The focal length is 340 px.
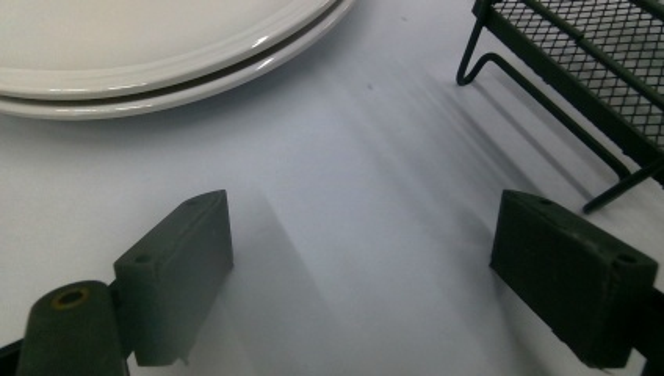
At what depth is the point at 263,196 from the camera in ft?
0.372

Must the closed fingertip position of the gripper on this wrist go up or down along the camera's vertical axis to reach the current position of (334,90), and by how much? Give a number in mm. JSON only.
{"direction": "up", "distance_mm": 45}

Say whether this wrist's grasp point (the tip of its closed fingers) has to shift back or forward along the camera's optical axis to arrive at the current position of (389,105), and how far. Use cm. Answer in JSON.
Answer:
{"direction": "forward", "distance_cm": 1.8}

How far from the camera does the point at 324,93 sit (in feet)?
0.439

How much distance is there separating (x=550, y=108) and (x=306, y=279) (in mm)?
102

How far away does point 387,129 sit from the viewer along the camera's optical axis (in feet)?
0.410

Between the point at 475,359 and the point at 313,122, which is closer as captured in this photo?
the point at 475,359

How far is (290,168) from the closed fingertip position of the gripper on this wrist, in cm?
2.7

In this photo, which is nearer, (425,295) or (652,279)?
(652,279)

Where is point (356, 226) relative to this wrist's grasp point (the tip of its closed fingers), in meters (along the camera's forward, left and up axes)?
(-0.005, 0.001, -0.006)

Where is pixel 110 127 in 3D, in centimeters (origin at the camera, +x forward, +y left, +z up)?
(12.9, 8.4, 2.3)

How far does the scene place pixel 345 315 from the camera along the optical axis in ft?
0.311

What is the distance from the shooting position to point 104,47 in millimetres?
144

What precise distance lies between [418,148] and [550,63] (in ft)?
0.148

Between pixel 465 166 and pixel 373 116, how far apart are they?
38mm

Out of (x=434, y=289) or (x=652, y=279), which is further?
(x=434, y=289)

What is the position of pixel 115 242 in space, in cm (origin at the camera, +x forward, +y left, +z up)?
(10.7, 6.9, -1.7)

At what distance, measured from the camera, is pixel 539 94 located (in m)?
0.119

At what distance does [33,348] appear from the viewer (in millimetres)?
44

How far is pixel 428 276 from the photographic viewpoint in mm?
99

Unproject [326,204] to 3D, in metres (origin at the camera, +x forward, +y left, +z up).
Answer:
(0.111, 0.002, -0.006)

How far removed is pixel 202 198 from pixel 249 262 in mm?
30

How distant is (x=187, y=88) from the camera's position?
0.110 m

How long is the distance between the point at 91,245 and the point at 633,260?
0.137 metres

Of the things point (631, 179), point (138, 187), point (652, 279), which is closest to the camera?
point (652, 279)

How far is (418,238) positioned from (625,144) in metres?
0.058

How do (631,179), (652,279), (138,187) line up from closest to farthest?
(652,279), (631,179), (138,187)
